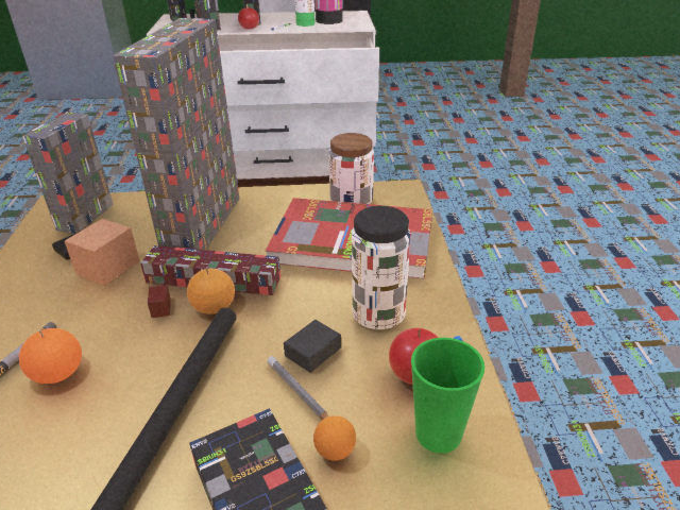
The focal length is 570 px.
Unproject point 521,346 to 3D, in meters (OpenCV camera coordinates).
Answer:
(0.571, 0.289, 1.772)

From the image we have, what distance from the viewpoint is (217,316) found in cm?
72.2

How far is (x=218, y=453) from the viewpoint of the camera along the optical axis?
0.539 m

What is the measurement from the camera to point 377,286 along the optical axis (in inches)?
26.88

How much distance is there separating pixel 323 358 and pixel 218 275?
0.587 feet

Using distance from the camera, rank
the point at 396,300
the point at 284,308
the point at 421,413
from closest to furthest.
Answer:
1. the point at 421,413
2. the point at 396,300
3. the point at 284,308

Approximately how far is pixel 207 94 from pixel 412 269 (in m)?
0.394

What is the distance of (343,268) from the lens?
835mm

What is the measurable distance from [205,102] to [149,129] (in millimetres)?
122

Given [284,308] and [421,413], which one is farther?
[284,308]

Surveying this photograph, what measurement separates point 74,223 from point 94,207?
1.93 inches

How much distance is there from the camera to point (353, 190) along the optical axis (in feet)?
3.127

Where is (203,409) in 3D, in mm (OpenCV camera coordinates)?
(-150, 170, 631)

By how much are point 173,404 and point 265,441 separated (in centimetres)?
12.2

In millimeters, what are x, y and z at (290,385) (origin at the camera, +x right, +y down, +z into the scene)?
(-56, 148, 649)

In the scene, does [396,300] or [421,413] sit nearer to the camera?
[421,413]

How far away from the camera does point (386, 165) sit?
2.839m

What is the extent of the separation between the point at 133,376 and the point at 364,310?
0.285m

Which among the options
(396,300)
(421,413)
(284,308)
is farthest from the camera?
(284,308)

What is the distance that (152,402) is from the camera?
2.105 feet

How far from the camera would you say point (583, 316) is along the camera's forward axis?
188.5 centimetres

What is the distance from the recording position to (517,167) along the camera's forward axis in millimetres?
2799
